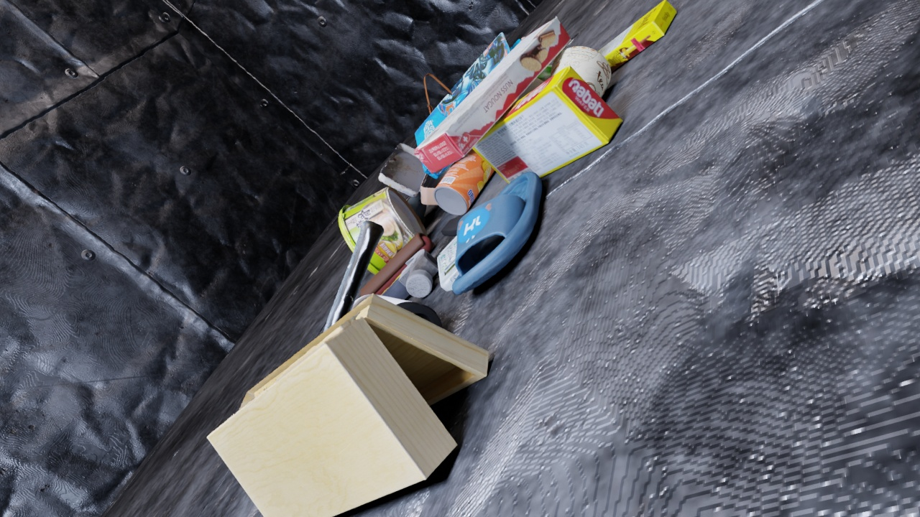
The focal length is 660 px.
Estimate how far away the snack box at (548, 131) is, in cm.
80.8
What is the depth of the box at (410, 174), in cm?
120.3
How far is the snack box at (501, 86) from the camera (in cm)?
83.9
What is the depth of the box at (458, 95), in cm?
102.6
